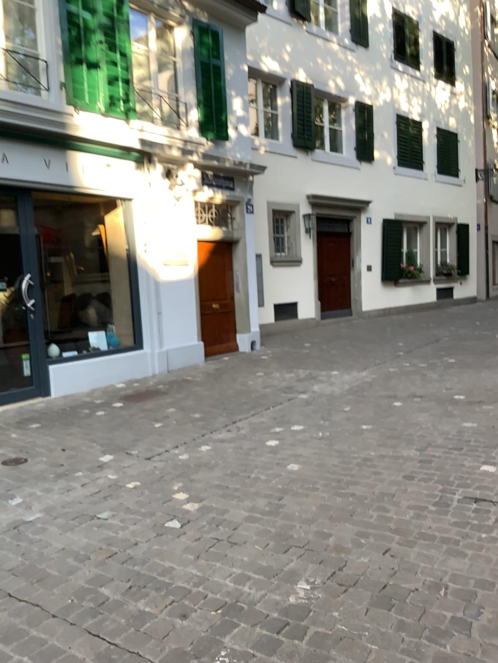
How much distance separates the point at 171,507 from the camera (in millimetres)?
3256

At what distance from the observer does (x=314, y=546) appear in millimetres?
2656

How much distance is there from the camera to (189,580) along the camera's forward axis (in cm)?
243

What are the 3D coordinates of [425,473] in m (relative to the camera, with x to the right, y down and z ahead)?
(1.11, 0.94, 3.48)

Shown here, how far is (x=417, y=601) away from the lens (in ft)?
7.05

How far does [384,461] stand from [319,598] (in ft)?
5.57

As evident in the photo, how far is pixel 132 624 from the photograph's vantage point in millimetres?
2162

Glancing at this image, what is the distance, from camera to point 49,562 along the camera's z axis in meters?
2.70

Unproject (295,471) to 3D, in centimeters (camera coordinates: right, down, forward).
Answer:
(32, 99, 373)

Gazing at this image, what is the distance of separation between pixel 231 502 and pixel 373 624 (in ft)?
4.48

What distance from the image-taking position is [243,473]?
377cm

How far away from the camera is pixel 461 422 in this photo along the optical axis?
4480 mm

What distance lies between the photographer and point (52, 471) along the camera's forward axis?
13.4ft

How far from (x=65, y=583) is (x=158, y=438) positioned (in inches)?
93.2

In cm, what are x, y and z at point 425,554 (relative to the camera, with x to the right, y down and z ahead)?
(80, 104, 250)
